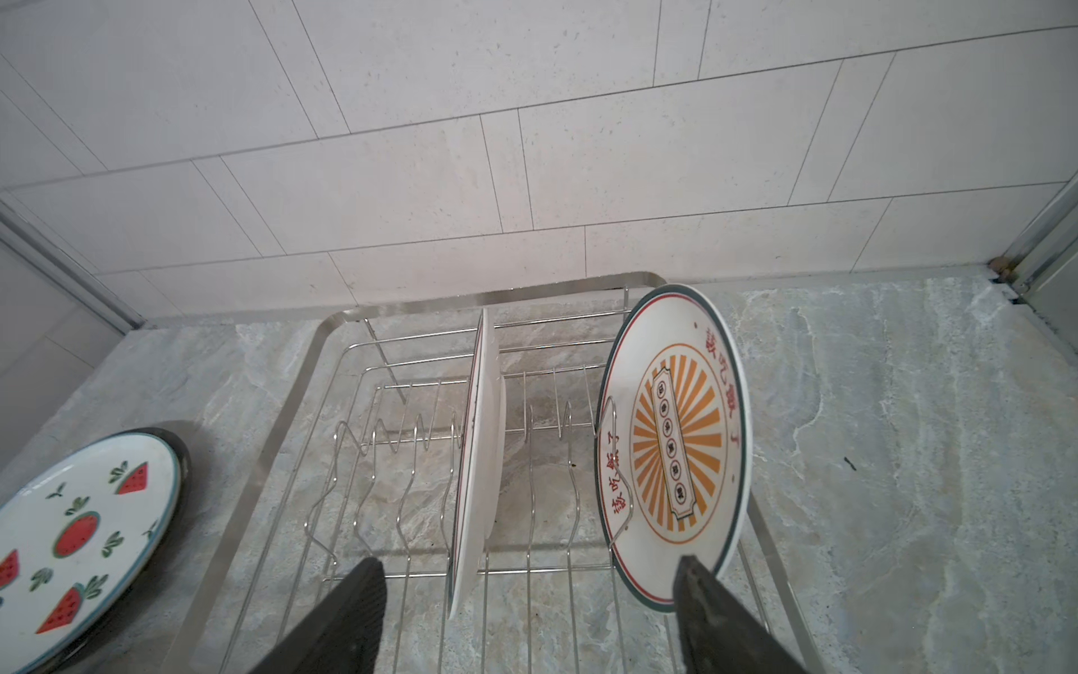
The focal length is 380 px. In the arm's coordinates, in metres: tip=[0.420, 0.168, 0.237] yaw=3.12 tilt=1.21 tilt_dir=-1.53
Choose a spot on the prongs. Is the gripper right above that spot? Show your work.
Prongs: at (379, 444)
Going straight down, the gripper lands at: (574, 672)
Gap right in the picture ≈ -0.181 m
Gap up in the picture ≈ 0.180 m
Picture right, in the arm's axes = (cos(yaw), sin(yaw)) = (cos(3.12), sin(3.12)) = (-1.000, 0.022)
Picture up, in the arm's axes = (-sin(yaw), cos(yaw)) = (-0.022, -1.000)
Move = gap right * picture right + gap up * picture up = -0.181 * (-1.000, 0.022) + 0.180 * (-0.022, -1.000) = (0.177, -0.184) m
Goal = tip + move = (0.420, 0.168) + (0.177, -0.184) = (0.597, -0.016) m
Length of the move = sqrt(0.177^2 + (-0.184)^2) = 0.255 m
Lined up (within 0.02 m)? 0.255 >= 0.02, so no
